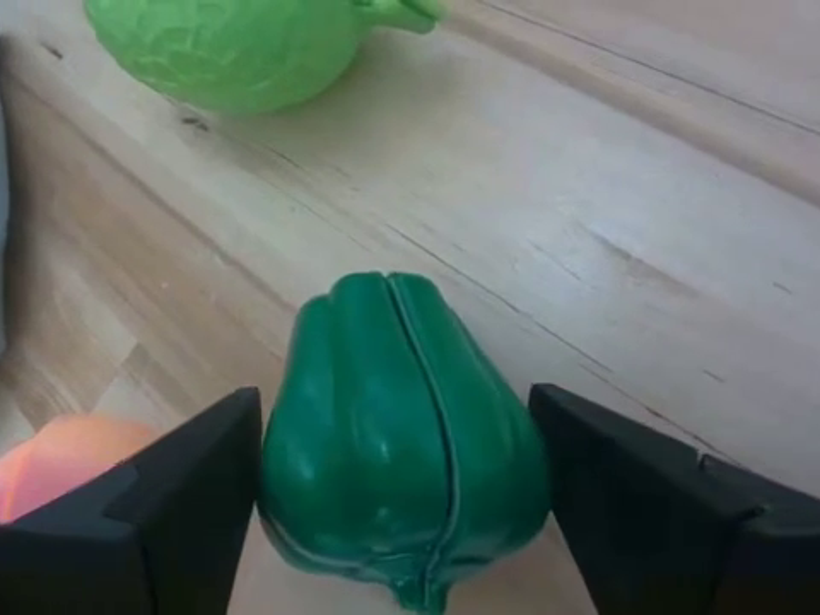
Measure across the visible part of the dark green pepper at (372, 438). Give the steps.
True size ≈ 4.7 cm
Endpoints: (293, 333), (470, 570)
Size in the image = sqrt((470 - 293)^2 + (570 - 333)^2) = 296 px
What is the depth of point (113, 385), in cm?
15.6
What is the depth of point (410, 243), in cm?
12.8
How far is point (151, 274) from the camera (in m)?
0.16
